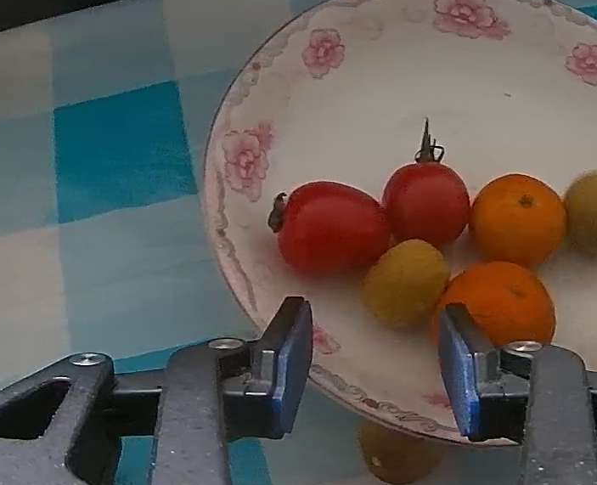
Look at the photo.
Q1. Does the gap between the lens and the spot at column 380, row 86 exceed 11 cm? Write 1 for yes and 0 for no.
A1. 1

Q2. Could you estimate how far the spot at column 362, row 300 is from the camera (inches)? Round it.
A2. Estimated at 8 in.

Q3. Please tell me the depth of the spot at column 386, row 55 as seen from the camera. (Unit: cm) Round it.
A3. I'd estimate 25 cm.

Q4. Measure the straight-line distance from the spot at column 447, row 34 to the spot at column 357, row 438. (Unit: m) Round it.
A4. Just about 0.16 m.

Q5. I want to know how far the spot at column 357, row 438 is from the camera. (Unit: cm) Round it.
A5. It's about 20 cm away.

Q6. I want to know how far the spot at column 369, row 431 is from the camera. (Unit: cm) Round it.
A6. About 18 cm.

